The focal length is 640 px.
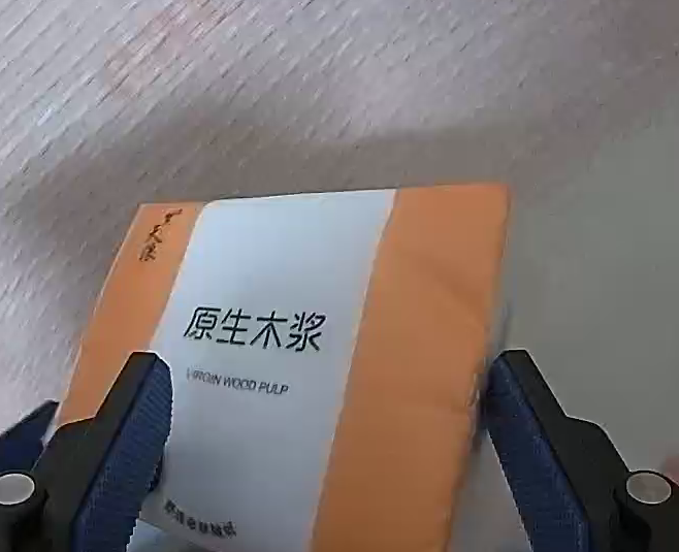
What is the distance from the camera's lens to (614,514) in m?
0.077

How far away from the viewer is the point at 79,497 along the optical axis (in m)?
0.080

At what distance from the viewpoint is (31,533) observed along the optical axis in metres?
0.074

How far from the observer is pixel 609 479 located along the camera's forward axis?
8.2cm

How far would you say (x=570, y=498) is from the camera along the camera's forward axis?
79 millimetres
